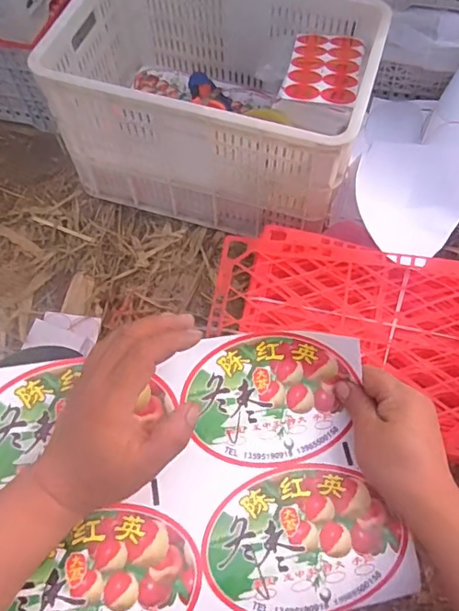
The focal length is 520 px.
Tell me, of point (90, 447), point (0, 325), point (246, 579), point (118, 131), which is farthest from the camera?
point (0, 325)

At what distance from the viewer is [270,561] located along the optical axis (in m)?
0.41

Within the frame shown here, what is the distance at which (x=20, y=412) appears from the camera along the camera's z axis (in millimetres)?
434

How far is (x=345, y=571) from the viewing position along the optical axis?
1.341ft

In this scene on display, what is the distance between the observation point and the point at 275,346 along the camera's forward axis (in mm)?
468

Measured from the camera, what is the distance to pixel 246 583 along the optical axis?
0.40 m

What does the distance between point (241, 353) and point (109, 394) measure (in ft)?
0.46

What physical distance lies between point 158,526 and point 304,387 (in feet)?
0.55

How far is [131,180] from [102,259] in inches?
6.77

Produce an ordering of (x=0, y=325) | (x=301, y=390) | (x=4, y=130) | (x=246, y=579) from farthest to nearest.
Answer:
(x=4, y=130) > (x=0, y=325) > (x=301, y=390) > (x=246, y=579)

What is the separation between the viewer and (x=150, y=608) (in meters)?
0.39

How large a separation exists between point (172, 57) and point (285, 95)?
0.35m

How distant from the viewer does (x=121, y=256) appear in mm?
1026

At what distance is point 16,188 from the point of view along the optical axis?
1091mm

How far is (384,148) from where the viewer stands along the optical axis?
3.314ft

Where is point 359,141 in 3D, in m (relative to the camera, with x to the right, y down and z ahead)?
(0.266, -0.338, 1.041)

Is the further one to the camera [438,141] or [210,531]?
[438,141]

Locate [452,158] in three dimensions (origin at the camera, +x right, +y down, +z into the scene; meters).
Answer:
(0.405, -0.268, 0.916)

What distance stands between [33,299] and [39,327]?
5.8cm

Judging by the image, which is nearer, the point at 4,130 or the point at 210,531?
the point at 210,531

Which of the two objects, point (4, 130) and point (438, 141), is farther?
point (4, 130)

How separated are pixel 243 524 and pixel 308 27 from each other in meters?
0.86

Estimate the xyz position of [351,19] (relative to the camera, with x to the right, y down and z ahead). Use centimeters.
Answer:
(21.7, -50.8, 89.7)
